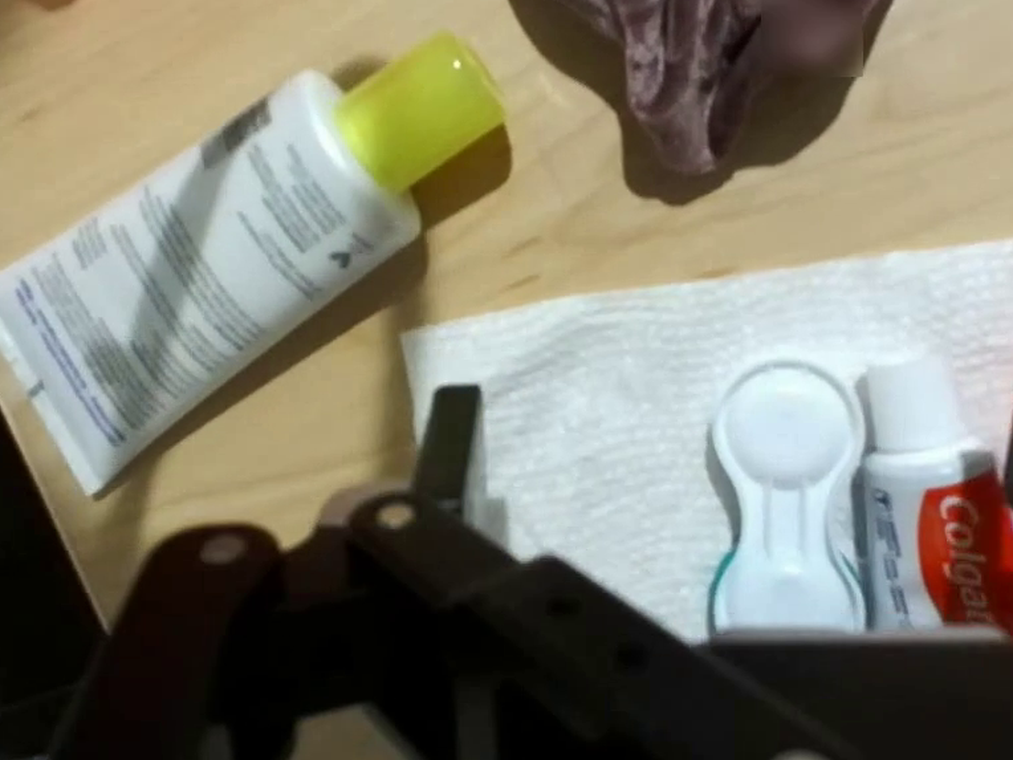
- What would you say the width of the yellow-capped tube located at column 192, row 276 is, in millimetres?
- It's about 41 mm across.
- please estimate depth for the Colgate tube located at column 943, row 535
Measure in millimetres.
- Around 190 mm.
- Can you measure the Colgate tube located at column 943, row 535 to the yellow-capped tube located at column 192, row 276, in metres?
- Straight line: 0.158 m.
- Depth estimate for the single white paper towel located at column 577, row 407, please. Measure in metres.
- Looks like 0.210 m.
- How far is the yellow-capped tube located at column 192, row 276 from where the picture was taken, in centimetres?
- 19.7 cm.
